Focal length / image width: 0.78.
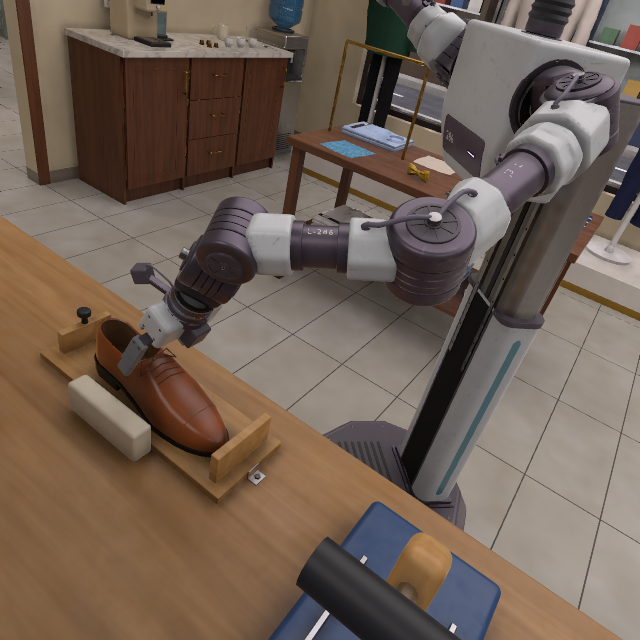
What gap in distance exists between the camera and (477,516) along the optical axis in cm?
178.5

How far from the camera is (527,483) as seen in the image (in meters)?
1.956

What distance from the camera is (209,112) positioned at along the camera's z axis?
11.168 ft

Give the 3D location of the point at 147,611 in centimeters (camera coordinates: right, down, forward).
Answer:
(-20.7, 35.0, 60.5)

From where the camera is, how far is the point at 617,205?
3405mm

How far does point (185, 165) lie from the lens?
11.439ft

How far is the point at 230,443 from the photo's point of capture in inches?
29.29

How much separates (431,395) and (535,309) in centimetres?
41.4

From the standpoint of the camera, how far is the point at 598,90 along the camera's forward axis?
26.29 inches

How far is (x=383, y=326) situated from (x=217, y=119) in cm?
195.5

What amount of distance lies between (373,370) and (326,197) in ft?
6.713

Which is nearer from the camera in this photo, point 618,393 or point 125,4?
point 618,393

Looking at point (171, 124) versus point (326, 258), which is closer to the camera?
point (326, 258)

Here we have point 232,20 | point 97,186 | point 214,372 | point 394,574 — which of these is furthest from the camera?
point 232,20

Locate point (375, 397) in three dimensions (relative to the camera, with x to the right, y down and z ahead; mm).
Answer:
(241, 337, 2190)

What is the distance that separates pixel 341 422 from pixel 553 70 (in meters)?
1.527

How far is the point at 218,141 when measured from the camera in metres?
3.600

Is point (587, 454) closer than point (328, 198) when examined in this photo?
Yes

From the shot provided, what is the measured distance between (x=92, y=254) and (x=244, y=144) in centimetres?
165.1

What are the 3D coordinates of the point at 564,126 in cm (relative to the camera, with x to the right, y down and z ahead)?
(31.6, -25.0, 65.1)

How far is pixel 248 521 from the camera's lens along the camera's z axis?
0.725 metres

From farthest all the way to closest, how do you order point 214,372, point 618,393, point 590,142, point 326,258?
1. point 618,393
2. point 214,372
3. point 590,142
4. point 326,258

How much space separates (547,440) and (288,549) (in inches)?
71.22
